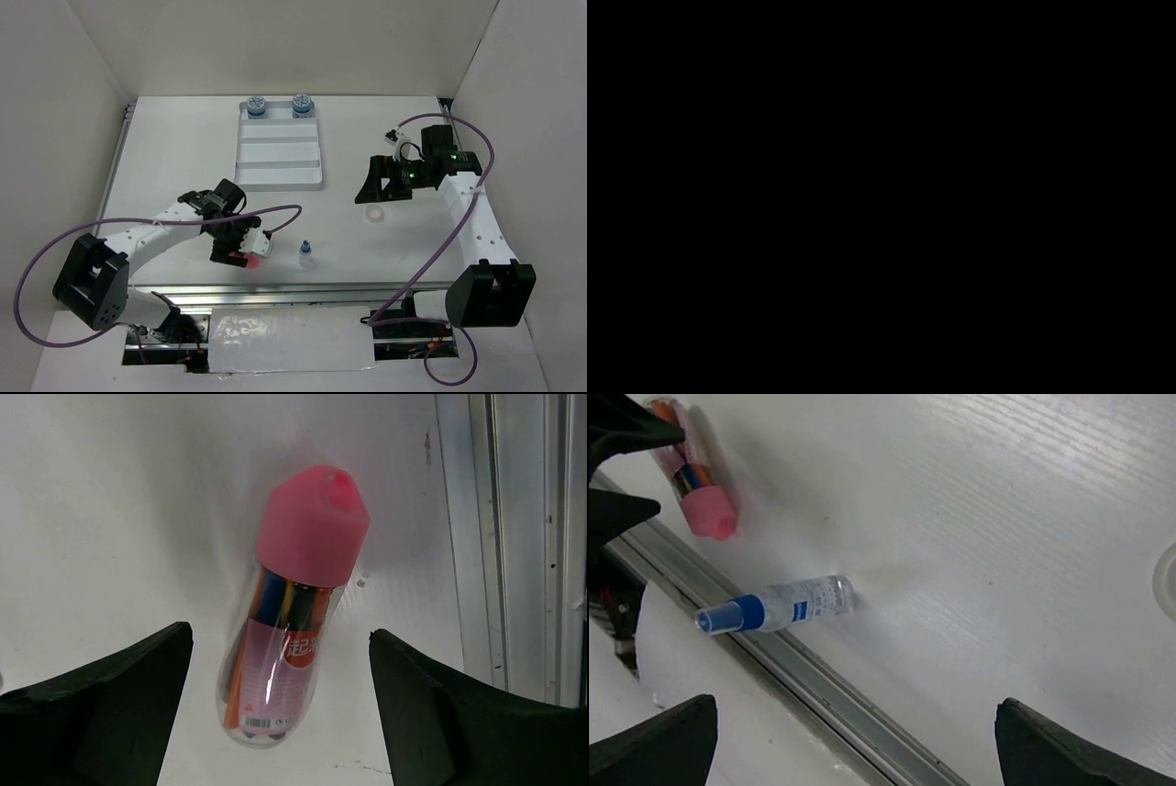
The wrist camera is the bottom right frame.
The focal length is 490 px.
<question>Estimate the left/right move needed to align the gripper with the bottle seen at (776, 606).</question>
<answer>60 mm left</answer>
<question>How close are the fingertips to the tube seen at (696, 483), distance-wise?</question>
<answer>349 mm</answer>
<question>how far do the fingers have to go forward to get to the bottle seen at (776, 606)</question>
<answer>147 mm</answer>
